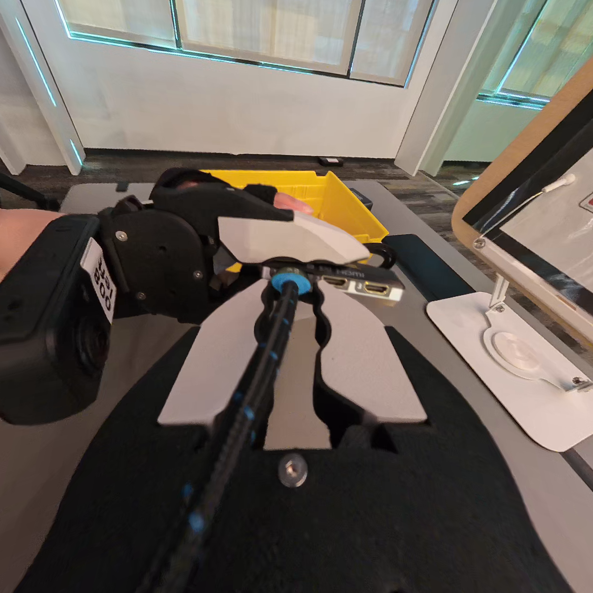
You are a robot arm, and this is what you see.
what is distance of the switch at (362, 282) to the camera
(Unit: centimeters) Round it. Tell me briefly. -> In this image, the depth of the switch at (362, 282) is roughly 15 centimeters.
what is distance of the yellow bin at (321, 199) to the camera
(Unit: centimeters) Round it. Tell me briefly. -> In this image, the depth of the yellow bin at (321, 199) is roughly 51 centimeters.
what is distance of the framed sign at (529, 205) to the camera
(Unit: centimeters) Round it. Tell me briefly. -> In this image, the depth of the framed sign at (529, 205) is roughly 27 centimeters.
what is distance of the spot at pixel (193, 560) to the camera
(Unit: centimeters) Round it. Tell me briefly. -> In this image, the depth of the spot at pixel (193, 560) is roughly 4 centimeters.
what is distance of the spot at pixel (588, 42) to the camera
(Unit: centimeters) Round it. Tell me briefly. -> In this image, the depth of the spot at pixel (588, 42) is roughly 308 centimeters.
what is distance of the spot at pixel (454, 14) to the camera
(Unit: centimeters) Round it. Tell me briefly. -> In this image, the depth of the spot at pixel (454, 14) is roughly 233 centimeters.
